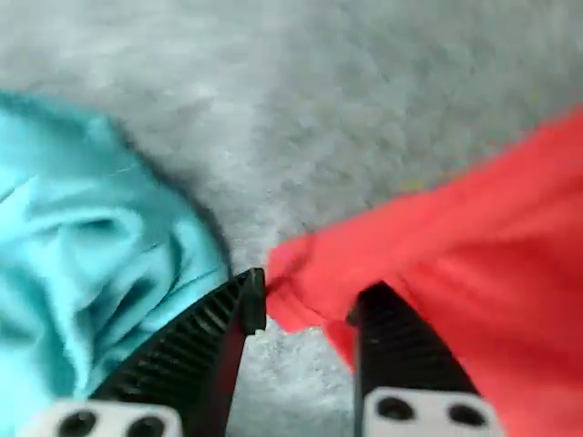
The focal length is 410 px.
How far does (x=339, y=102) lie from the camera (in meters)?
0.138

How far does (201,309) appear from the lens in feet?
0.359

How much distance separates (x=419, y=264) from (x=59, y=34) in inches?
5.85

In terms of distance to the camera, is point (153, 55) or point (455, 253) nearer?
point (455, 253)

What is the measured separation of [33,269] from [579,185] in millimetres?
155

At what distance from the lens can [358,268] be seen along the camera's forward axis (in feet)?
0.400

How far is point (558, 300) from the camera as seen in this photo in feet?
0.381

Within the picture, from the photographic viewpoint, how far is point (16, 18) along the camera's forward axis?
152mm

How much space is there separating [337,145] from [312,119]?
0.040 ft

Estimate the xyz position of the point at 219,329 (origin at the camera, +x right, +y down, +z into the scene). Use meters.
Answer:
(-0.015, 0.029, 0.103)

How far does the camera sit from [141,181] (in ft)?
0.425

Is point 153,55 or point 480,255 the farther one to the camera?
point 153,55

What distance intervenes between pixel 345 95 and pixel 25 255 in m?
0.112

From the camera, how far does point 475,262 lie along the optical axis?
11.9 cm

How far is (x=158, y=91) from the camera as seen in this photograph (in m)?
0.152

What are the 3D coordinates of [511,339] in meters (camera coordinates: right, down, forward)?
(0.067, 0.037, 0.120)

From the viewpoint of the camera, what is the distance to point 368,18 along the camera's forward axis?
0.425ft

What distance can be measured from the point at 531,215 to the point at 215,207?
0.105 meters

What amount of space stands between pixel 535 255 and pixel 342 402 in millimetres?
92

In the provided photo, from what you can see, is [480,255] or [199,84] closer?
[480,255]

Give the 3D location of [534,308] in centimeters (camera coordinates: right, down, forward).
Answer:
(7.2, 2.7, 11.8)
